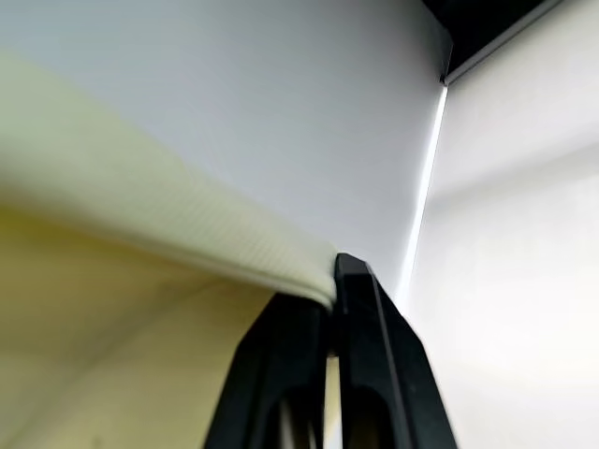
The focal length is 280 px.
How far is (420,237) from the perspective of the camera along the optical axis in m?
0.832

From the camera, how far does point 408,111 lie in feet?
2.922

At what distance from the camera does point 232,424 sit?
0.166 ft

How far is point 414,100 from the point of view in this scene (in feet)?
2.962

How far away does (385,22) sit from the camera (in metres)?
0.891
